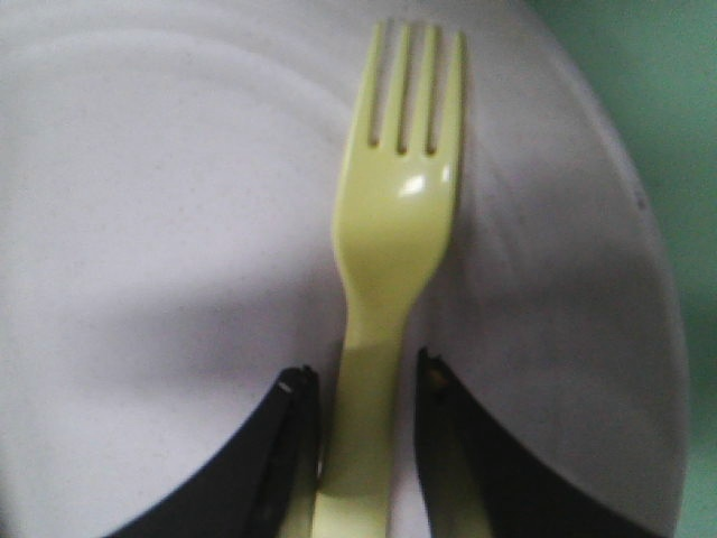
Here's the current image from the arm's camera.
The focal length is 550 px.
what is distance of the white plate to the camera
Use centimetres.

12.7 centimetres.

